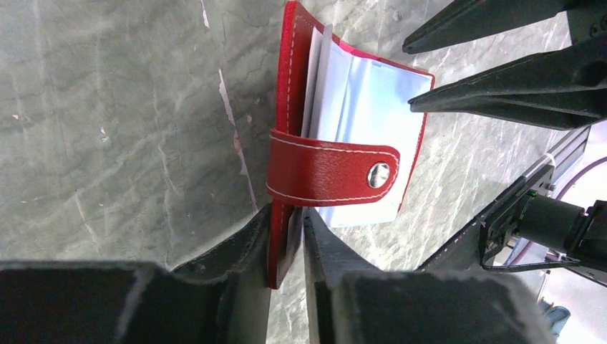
- Estimate the camera's range to point <170, 254>.
1) 14.1cm
2) 23.6cm
- 1) 14.1cm
- Checking: how far is point <66, 211> from my camera right now?
1) 11.1cm
2) 5.1cm
- 1) 11.1cm
- Say the depth of point <142, 244>.
1) 3.3cm
2) 6.6cm
3) 26.3cm
4) 13.2cm
- 4) 13.2cm
